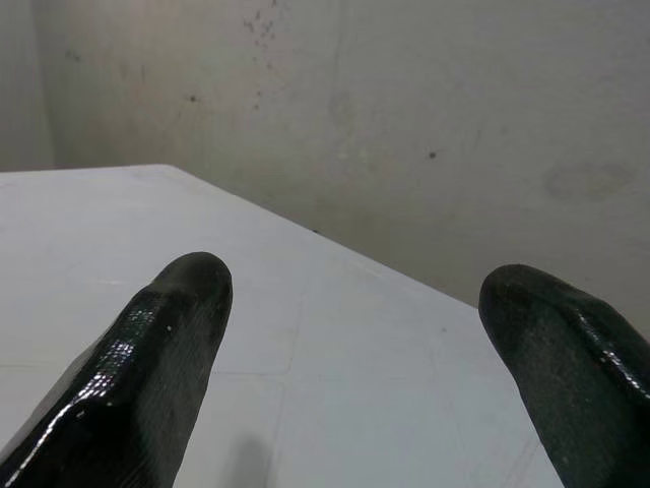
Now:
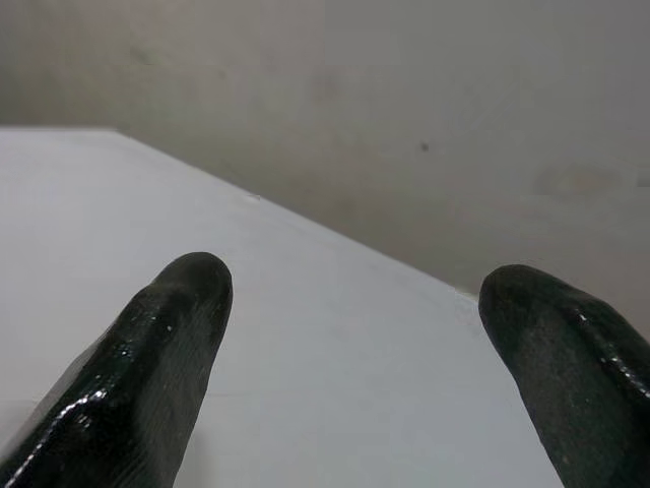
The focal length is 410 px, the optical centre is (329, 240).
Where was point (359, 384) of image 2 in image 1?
[301, 370]
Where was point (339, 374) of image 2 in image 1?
[286, 360]
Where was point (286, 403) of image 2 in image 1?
[219, 377]
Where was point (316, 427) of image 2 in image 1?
[238, 399]
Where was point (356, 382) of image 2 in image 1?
[300, 368]
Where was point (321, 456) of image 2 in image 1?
[230, 423]
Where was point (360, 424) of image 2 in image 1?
[284, 402]
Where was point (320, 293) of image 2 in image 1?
[299, 293]
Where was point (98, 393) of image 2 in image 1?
on the gripper
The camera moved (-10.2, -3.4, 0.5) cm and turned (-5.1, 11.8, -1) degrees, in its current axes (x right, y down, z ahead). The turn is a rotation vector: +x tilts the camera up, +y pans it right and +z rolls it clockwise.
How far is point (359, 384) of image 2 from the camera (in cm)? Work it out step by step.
In image 1: (301, 370)
Lens distortion: small
Corrected for the turn = (301, 370) rotated by (5.1, -11.8, 1) degrees = (213, 333)
Disparity in x = 213 - 359 = -146 px
Pixels from centre = 213 - 329 = -116 px
Depth = (focal length * move right - pixels from centre * move ahead) / disparity = (410 * (-10.2) - (-116) * 0.5) / (-146) = (-4182 - (-58)) / (-146) = -4124 / (-146) = 28.2 cm
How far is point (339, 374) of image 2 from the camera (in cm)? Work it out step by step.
In image 1: (286, 360)
Lens distortion: small
Corrected for the turn = (286, 360) rotated by (5.1, -11.8, 1) degrees = (198, 324)
Disparity in x = 198 - 339 = -141 px
Pixels from centre = 198 - 329 = -131 px
Depth = (focal length * move right - pixels from centre * move ahead) / disparity = (410 * (-10.2) - (-131) * 0.5) / (-141) = (-4182 - (-65.5)) / (-141) = -4116.5 / (-141) = 29.2 cm
